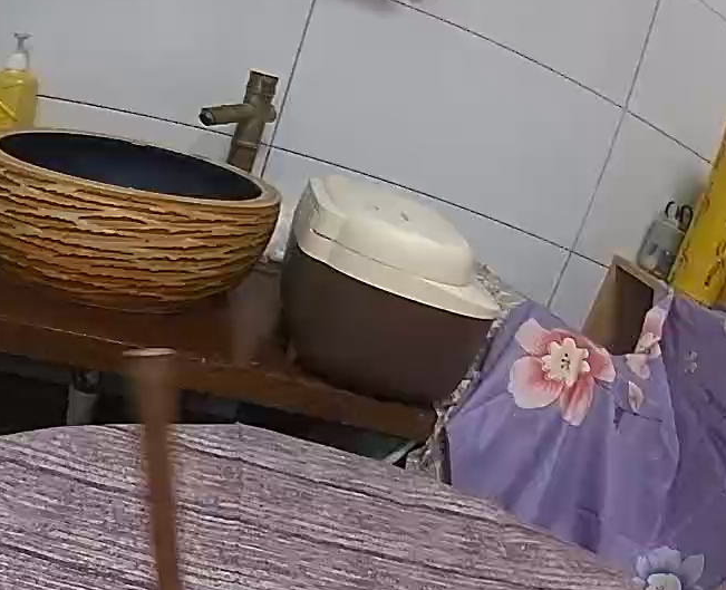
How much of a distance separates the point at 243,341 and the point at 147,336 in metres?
0.112

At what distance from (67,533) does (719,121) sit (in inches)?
54.36

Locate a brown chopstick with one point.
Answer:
(157, 497)

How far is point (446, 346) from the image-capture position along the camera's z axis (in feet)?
2.348

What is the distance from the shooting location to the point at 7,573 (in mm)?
317

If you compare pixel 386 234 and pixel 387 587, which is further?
pixel 386 234

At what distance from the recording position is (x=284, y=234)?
3.543ft

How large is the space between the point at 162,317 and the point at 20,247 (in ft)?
0.573

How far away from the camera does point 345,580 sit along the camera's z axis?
16.83 inches

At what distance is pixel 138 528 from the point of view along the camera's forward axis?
40.0 cm

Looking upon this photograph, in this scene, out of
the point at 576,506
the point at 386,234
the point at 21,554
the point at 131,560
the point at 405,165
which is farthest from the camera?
the point at 405,165

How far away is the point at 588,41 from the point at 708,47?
11.64 inches

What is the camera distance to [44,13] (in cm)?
91.9

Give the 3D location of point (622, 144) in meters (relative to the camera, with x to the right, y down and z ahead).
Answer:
(0.499, -0.300, 1.222)

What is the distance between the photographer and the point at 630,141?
4.017ft

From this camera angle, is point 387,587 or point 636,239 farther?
point 636,239

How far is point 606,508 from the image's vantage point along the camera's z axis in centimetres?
77.7

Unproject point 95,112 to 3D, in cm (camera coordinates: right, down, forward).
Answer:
(-40.0, -30.2, 99.3)
